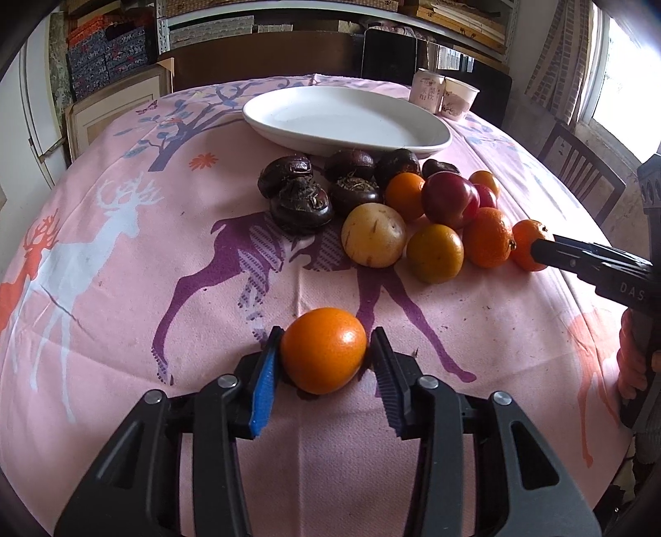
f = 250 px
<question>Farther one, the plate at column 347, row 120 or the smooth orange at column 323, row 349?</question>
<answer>the plate</answer>
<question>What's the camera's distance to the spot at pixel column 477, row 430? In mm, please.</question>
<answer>approximately 61 mm</answer>
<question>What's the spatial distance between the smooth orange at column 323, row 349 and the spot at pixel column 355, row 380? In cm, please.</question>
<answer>approximately 3.5 cm</answer>
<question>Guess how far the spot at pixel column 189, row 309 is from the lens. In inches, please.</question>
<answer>approximately 5.1 in</answer>
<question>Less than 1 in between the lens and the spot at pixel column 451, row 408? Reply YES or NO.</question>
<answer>NO</answer>
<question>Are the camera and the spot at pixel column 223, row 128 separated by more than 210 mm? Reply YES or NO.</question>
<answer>YES</answer>
